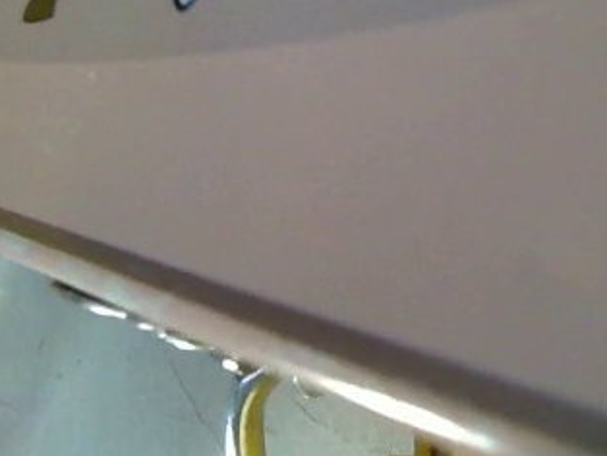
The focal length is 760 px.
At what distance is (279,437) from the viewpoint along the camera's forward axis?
16.2 centimetres

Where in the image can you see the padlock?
[250,443]

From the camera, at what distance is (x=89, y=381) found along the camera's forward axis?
8.83 inches

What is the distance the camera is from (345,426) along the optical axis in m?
0.149

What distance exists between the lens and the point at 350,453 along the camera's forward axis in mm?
146

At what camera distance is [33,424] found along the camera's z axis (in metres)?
0.246

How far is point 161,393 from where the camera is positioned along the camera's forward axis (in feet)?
0.647

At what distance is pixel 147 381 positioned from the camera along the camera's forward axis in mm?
202
